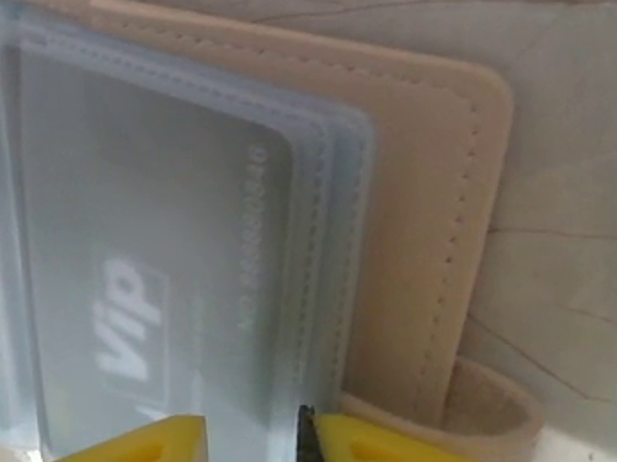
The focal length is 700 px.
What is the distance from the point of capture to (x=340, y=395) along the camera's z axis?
10.3 centimetres

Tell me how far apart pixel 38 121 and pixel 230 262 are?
3.8 centimetres

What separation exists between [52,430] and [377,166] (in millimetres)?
89

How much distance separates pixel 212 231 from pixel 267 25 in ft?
0.094

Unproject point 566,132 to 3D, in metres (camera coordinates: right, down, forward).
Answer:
(0.029, -0.011, 0.082)

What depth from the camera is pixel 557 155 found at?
0.273 ft

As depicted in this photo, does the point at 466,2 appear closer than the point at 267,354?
Yes

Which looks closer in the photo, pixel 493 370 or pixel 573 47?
pixel 573 47

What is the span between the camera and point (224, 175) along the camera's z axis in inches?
3.58

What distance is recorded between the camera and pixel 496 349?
0.323 ft

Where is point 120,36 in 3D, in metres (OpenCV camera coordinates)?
(-0.027, -0.028, 0.098)

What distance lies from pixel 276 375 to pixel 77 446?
56mm

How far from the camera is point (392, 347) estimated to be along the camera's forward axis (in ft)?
0.332

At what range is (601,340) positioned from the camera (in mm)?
91

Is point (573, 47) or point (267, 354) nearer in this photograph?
point (573, 47)

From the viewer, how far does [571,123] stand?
81 millimetres

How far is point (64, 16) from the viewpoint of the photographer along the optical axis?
10.3 centimetres

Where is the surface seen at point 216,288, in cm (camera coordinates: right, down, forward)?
(-1.3, 0.8, 9.9)

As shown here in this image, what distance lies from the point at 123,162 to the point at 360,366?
0.045m

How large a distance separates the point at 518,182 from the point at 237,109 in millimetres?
35

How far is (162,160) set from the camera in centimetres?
9.4
